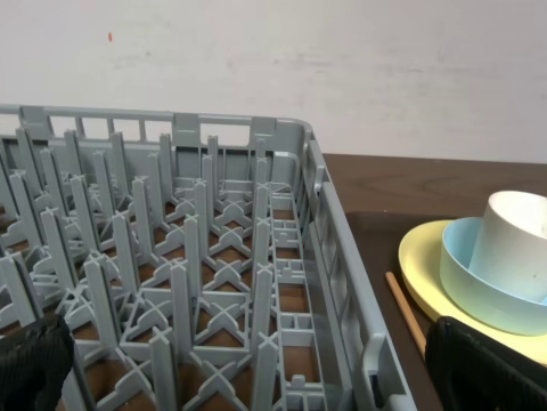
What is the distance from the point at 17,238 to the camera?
349 mm

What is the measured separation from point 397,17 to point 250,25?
0.207 metres

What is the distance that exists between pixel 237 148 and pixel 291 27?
205 mm

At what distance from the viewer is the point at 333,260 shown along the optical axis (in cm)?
26.2

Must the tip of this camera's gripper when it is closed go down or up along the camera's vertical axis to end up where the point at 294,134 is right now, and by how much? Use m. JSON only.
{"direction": "up", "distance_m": 0.119}

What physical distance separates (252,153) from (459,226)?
0.243 m

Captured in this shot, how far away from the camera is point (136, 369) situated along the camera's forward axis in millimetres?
236

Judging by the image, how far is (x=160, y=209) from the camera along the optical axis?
40.0cm

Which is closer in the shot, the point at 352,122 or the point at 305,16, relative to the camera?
the point at 305,16

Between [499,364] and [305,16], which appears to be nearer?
[499,364]

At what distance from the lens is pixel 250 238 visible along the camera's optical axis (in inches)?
15.73

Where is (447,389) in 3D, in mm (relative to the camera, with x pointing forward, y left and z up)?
(87, -39, -42)

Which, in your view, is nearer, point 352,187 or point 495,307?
point 495,307

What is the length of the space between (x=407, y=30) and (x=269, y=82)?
0.209m

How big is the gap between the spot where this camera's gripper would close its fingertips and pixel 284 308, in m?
0.231

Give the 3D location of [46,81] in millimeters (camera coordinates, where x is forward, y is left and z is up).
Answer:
(546, 353, 192)

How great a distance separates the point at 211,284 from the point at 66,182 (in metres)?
0.238

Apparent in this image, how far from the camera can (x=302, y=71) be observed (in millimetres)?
561

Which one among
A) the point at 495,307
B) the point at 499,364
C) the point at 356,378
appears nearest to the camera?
the point at 499,364

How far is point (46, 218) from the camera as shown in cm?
26.0

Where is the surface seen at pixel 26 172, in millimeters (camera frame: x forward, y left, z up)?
(433, 305, 40)

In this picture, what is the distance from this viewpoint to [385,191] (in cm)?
53.2

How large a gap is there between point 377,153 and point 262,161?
0.267 m

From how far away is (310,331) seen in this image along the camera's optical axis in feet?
0.943

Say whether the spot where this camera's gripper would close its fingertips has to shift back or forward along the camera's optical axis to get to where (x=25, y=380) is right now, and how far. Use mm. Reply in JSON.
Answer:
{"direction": "back", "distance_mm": 20}

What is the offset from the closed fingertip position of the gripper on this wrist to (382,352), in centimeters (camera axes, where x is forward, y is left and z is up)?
(8.9, -6.1, -3.8)

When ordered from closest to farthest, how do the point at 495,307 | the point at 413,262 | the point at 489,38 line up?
the point at 495,307 < the point at 413,262 < the point at 489,38
